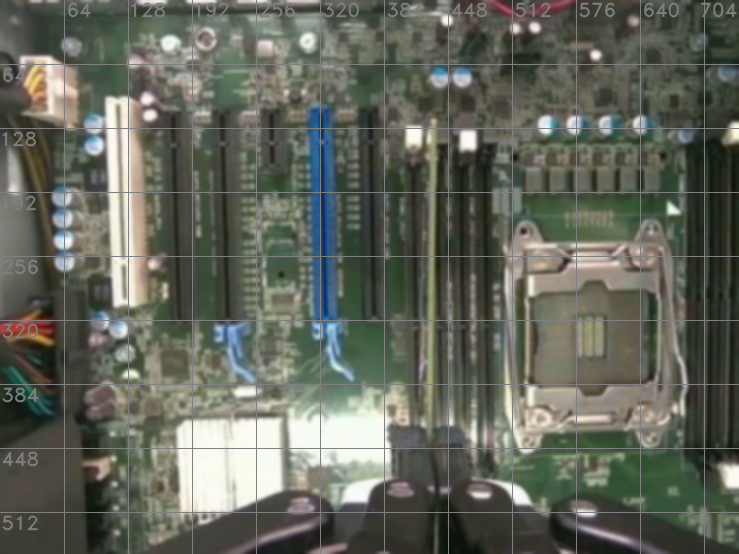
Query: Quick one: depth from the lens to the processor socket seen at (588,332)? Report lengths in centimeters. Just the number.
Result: 26.1
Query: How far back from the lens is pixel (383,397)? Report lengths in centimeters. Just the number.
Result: 26.8
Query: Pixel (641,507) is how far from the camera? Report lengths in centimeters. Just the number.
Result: 27.0
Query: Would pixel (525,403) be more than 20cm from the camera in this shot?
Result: yes
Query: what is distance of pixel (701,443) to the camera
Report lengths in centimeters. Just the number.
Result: 26.3
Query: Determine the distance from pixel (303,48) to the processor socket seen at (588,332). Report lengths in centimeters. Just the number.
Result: 17.4
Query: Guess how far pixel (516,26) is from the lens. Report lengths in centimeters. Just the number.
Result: 24.4
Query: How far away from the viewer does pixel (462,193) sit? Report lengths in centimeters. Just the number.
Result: 25.8
